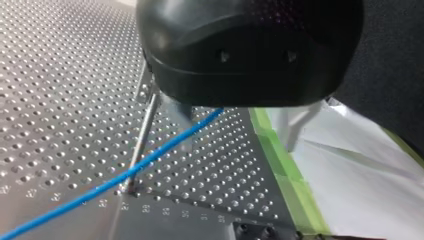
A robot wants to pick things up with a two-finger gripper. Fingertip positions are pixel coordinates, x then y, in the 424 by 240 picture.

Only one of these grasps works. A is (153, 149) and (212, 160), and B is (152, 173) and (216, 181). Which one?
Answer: A

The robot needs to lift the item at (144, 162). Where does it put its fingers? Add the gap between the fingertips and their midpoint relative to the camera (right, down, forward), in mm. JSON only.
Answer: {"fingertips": [[111, 132], [213, 151]], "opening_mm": 85, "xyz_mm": [-41, 11, 249]}

